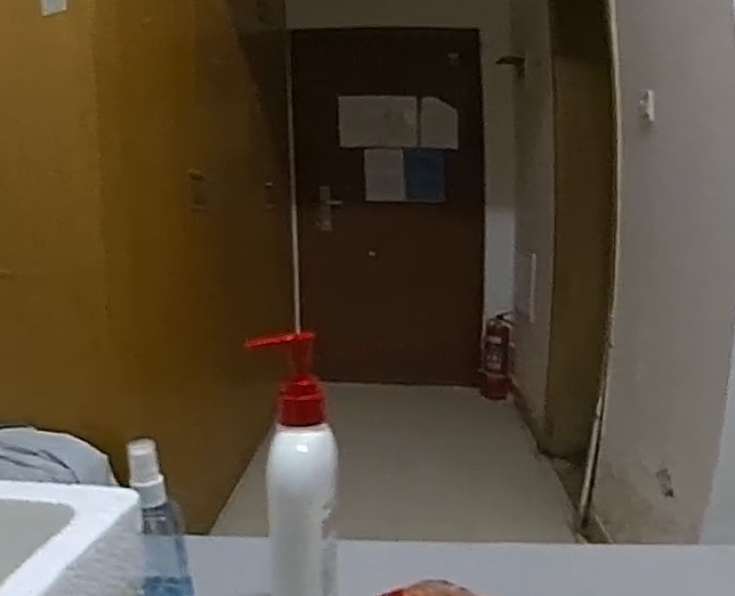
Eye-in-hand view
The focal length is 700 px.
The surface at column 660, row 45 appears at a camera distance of 1.62 m.
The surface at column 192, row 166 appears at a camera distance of 2.04 m.
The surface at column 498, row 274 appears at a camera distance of 3.93 m.
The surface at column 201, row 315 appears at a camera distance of 2.13 m.
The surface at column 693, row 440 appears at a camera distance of 1.42 m.
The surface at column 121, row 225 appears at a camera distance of 1.50 m.
